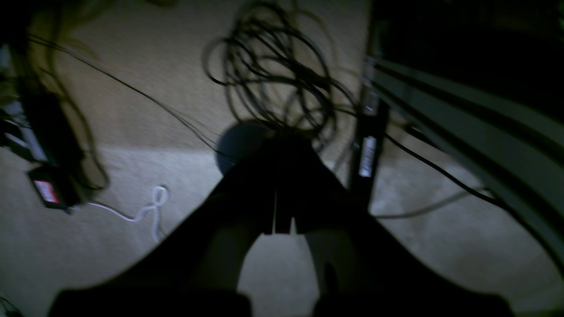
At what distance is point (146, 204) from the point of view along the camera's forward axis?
842 mm

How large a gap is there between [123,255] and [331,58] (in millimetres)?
1073

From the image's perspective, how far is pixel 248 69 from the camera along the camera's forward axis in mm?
615

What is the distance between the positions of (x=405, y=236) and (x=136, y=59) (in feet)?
3.131

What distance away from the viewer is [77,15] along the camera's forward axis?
1.940 feet

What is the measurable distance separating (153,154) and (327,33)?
2.004 ft

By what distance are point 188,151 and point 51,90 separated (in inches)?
17.13

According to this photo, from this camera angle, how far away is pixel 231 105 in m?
0.651

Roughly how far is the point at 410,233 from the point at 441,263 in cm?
17.2

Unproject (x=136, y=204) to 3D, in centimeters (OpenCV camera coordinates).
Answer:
(-53.3, 15.6, 84.9)

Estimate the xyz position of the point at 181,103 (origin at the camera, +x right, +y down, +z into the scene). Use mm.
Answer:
(-290, -160, 662)

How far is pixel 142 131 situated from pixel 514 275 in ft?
4.255

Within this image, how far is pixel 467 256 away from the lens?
79.1 cm

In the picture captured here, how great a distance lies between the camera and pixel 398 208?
748mm

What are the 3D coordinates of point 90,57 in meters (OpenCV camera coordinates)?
(-0.526, -0.279, 0.633)

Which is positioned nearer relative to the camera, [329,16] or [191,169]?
[329,16]

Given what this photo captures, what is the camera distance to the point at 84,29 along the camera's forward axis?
60.2 centimetres

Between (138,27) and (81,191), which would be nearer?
(138,27)

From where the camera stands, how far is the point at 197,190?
79.1cm

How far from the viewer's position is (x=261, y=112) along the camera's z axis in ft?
2.153

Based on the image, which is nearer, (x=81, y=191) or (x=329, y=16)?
(x=329, y=16)
